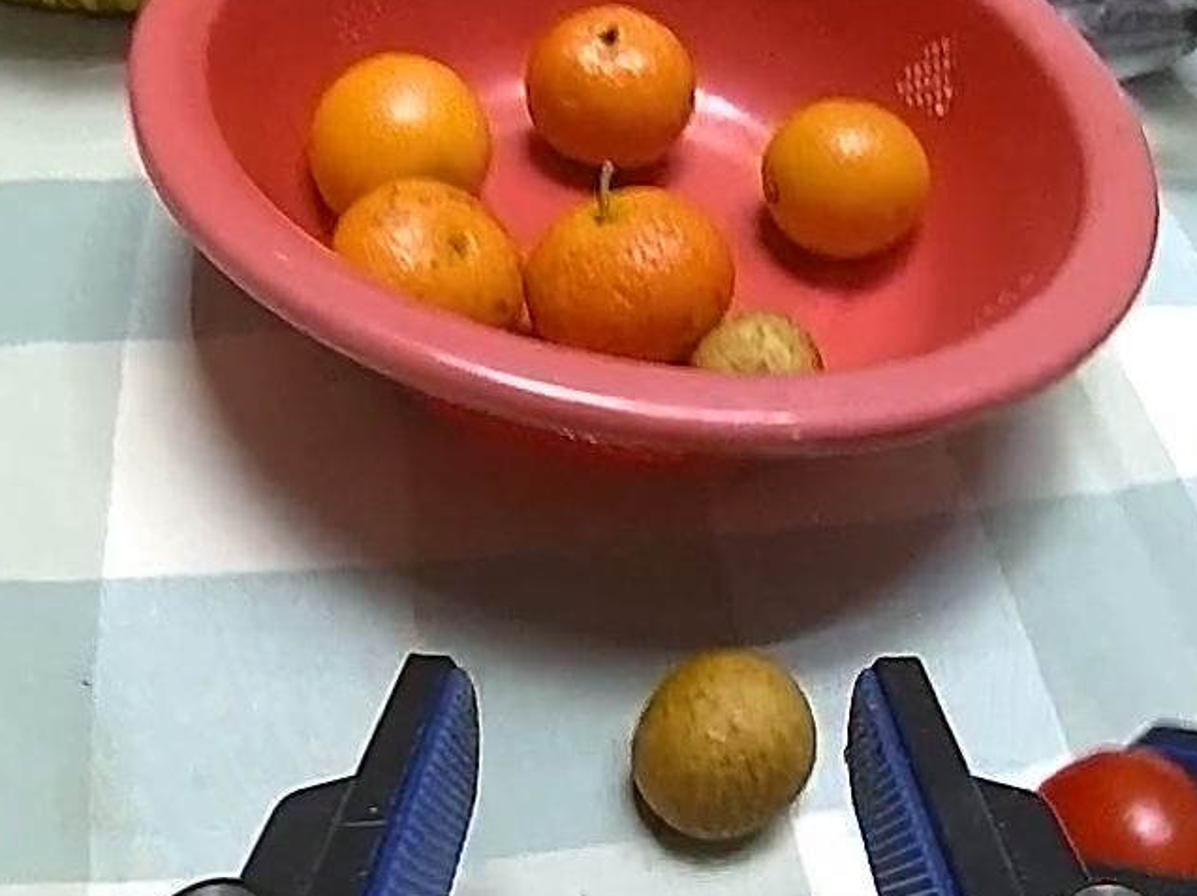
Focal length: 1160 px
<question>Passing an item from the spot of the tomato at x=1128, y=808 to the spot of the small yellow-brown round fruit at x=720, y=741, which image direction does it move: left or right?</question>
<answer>left</answer>
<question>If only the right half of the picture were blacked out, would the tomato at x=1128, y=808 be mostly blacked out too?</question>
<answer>yes</answer>
